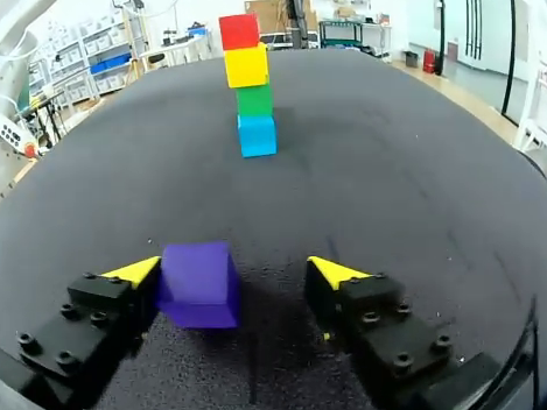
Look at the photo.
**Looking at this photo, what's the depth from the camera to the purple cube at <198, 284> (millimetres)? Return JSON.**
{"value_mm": 87}

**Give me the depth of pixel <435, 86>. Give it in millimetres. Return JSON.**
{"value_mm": 2694}

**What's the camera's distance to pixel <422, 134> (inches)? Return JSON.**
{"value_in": 8.7}

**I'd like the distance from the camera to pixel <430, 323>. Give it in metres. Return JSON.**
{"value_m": 0.092}

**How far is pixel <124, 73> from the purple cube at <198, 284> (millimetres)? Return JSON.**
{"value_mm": 4972}

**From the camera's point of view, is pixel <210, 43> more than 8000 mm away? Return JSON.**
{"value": false}

